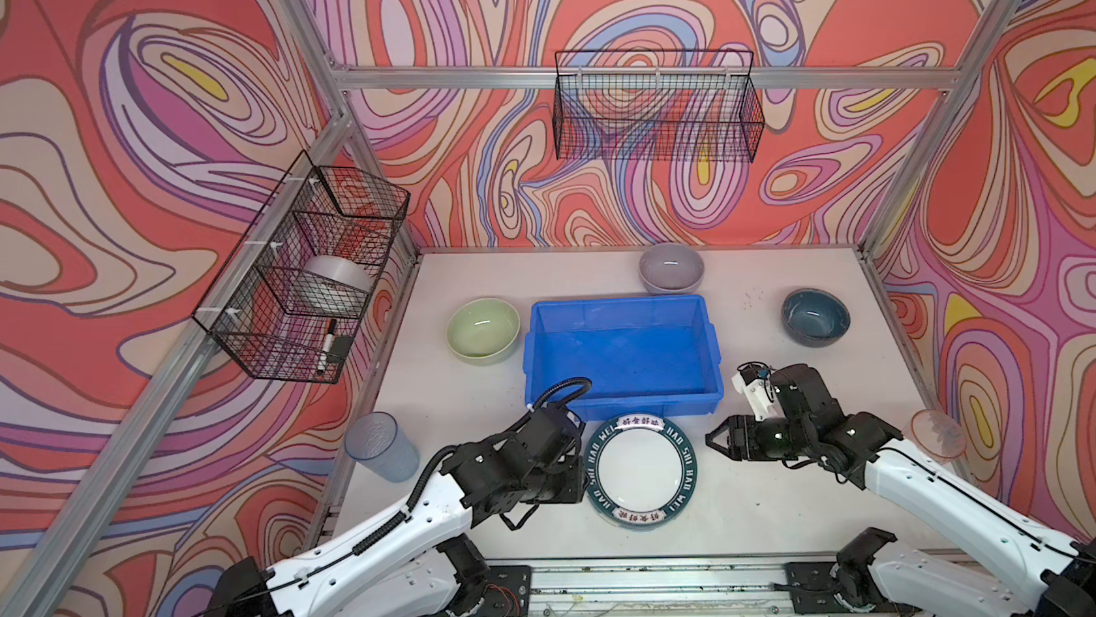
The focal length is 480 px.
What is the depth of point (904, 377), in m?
1.02
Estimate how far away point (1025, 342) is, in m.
0.79
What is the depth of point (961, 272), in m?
0.94
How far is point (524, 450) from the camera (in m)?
0.60
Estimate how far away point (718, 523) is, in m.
0.82
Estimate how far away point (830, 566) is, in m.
0.77
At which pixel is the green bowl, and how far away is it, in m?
(480, 331), 1.053 m
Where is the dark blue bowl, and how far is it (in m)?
(814, 318), 1.090 m
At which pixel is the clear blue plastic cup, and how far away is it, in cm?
(394, 453), 75.6 cm
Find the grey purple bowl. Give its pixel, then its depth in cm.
(671, 267), 115.7 cm
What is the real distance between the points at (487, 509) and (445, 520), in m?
0.06
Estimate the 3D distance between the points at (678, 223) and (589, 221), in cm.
23.1
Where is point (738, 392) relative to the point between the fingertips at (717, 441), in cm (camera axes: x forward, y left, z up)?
-3.2, -2.7, 9.0
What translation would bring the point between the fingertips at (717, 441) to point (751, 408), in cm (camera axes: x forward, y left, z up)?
-7.0, -3.8, 7.3
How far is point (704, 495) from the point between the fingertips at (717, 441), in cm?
11.6
